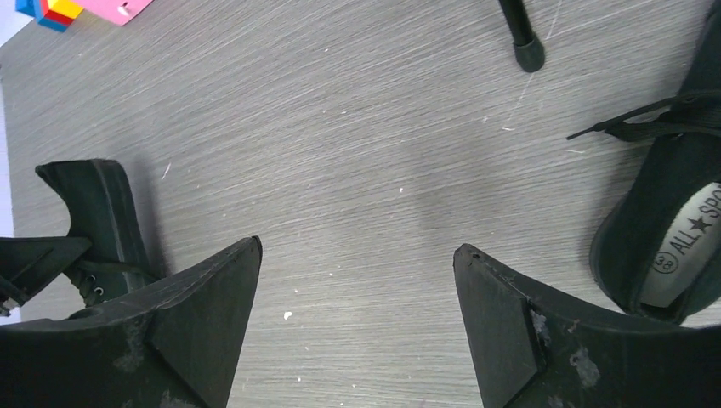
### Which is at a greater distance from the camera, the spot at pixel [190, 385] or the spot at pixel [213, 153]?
The spot at pixel [213, 153]

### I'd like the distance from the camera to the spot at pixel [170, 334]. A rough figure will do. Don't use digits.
Eight centimetres

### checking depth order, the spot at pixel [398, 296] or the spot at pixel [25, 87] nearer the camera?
The spot at pixel [398, 296]

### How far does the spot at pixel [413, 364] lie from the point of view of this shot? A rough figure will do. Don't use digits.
Thirty-one centimetres

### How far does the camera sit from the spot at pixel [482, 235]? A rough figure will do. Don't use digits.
Twenty-eight centimetres

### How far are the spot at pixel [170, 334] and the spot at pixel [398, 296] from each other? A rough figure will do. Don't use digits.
Twenty-five centimetres

